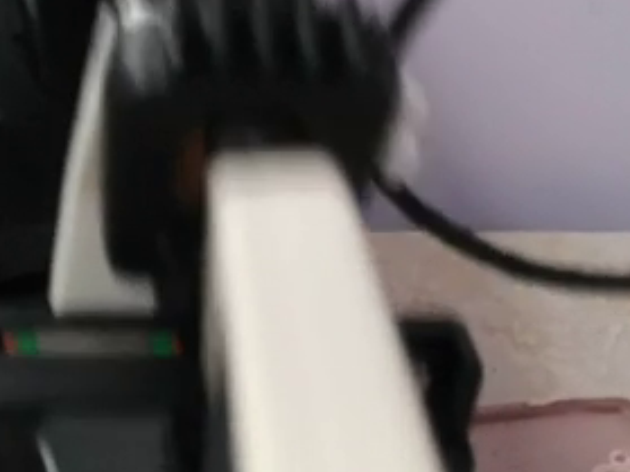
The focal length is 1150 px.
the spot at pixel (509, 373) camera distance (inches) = 24.7
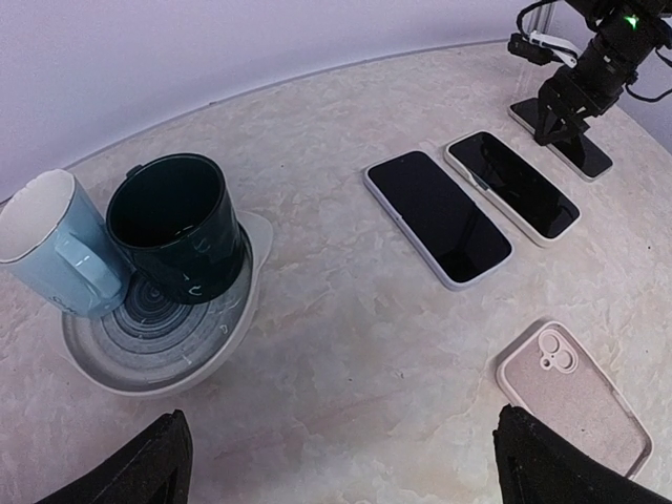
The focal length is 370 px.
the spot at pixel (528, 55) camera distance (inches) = 13.9
